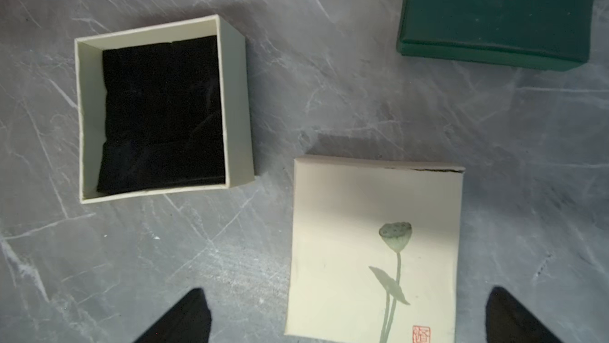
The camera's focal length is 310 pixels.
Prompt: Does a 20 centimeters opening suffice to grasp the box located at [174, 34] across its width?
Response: yes

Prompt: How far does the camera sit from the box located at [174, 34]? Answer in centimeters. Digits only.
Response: 17

